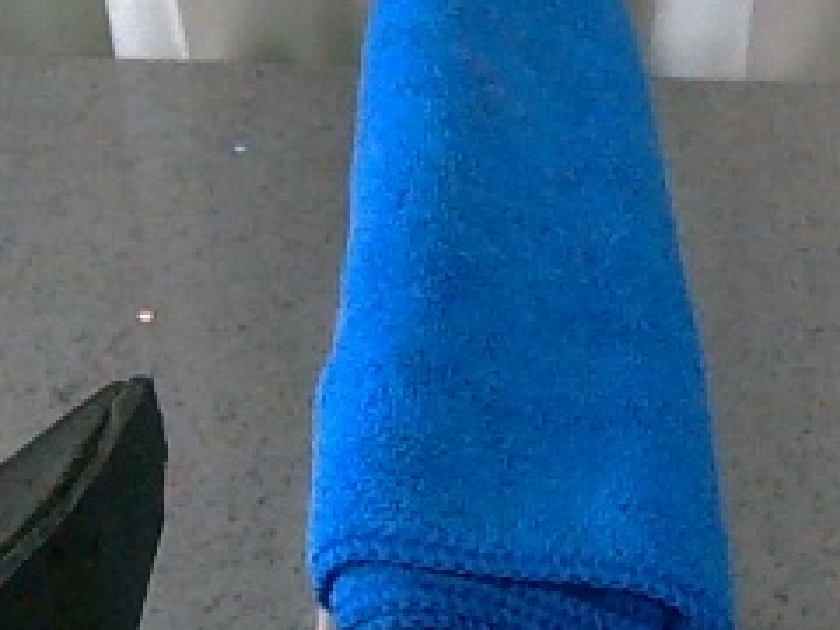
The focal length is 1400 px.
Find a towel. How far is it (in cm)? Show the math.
Position in the image: (512, 299)
Endpoints: (332, 330), (696, 335)
Size in the image = √((696 − 332)² + (335 − 330)²) = 364 px
True size ≈ 9.5 cm
Depth = focal length × true size ÷ size in the image = 1400 × 9.5 ÷ 364 = 36.5 cm
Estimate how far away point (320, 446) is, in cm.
31.0
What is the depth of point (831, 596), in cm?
44.4
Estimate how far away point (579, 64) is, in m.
0.451
